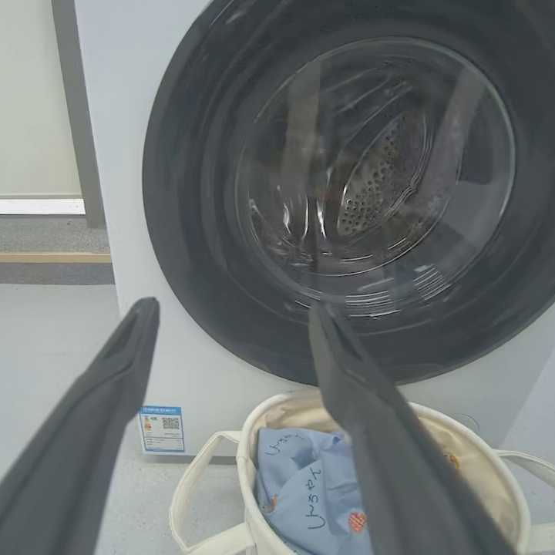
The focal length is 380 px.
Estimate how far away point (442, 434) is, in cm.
48.8
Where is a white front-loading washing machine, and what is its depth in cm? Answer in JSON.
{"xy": [367, 155], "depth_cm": 43.6}
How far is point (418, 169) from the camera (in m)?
0.44
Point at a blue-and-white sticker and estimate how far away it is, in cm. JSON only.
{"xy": [162, 425], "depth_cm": 60.2}
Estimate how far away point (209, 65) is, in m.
0.35
